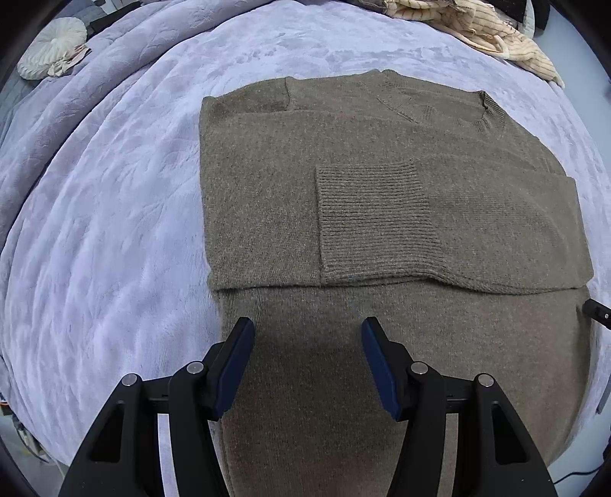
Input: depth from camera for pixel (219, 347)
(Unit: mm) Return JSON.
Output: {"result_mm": 90}
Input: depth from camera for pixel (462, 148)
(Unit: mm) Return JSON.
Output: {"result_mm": 164}
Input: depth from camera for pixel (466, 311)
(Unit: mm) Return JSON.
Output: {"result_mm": 131}
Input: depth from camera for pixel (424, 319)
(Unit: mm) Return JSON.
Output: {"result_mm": 131}
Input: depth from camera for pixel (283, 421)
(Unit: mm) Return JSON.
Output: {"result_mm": 118}
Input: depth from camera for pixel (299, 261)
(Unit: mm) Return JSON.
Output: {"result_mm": 140}
